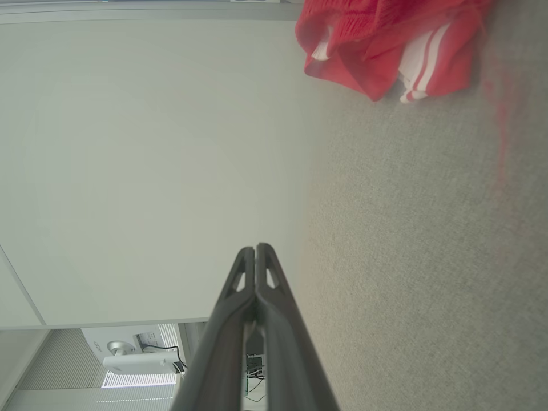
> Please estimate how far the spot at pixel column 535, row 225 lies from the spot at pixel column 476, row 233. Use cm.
It's about 2.9 centimeters.
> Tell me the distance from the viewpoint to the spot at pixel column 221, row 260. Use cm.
94.7 centimeters.
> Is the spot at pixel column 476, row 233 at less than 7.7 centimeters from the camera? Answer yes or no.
No.
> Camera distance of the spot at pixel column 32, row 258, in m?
Around 0.791 meters.
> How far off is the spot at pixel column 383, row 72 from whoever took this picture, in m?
Approximately 0.217 meters.
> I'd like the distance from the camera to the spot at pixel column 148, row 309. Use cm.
98.0 centimeters.
